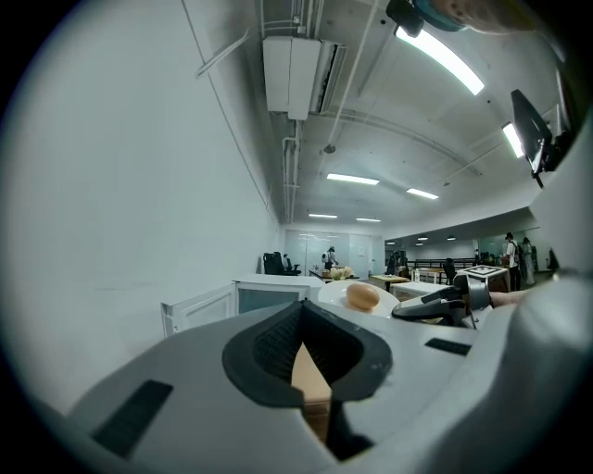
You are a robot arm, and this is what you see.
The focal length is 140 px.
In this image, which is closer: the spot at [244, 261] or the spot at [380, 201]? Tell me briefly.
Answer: That's the spot at [244, 261].
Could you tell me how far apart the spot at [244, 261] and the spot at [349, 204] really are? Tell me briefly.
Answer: approx 5.42m
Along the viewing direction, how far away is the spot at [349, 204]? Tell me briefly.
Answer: 5.90m or so.
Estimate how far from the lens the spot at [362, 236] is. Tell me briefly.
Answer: 5.62m, roughly.
